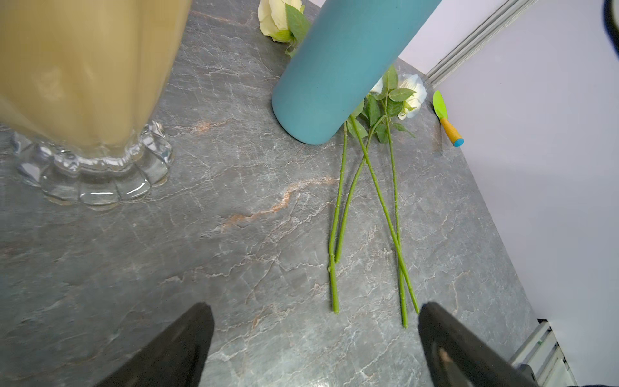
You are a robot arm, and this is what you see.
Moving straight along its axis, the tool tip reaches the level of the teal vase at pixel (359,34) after 0.166 meters.
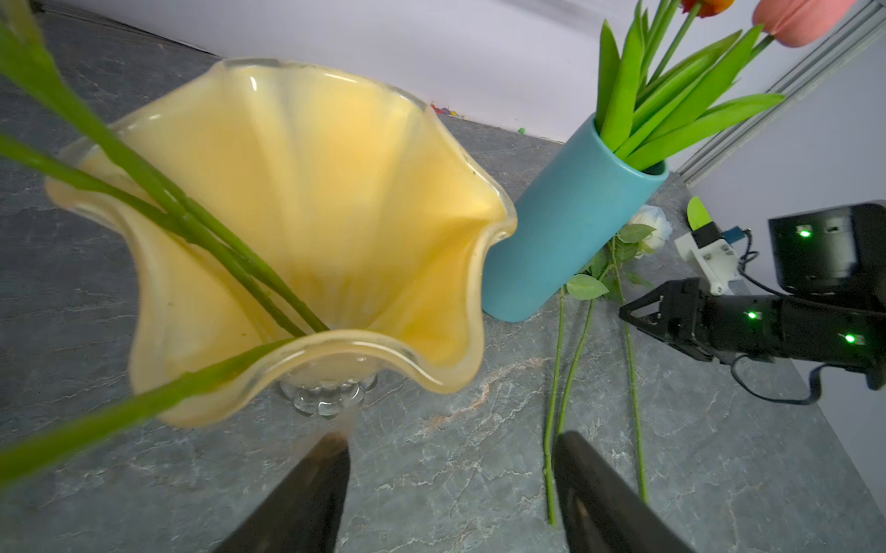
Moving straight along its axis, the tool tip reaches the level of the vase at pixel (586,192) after 0.172 meters.
